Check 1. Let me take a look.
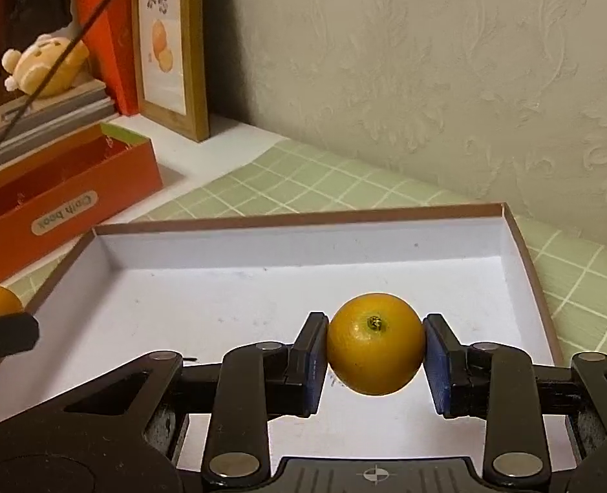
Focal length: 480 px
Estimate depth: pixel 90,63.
87.0 cm
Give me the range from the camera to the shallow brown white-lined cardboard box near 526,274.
25.8 cm
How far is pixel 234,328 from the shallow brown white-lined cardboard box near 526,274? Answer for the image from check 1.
19.0 cm
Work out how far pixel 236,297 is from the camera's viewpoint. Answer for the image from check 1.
34.9 cm
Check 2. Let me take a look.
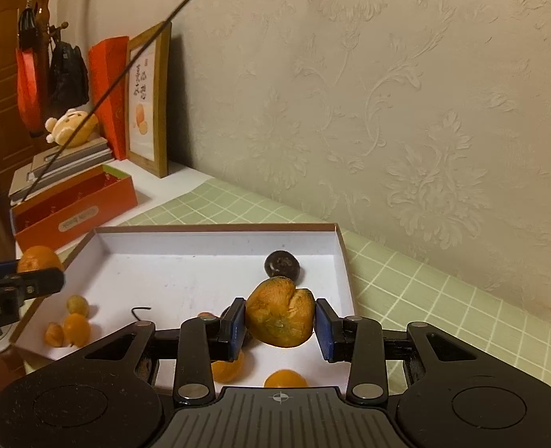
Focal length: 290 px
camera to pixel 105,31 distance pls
83.0 cm
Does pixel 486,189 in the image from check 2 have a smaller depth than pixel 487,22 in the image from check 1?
Yes
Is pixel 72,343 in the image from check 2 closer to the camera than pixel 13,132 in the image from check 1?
Yes
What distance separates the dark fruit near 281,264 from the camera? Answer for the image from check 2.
31.4 cm
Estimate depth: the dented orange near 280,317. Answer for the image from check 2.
12.5 cm
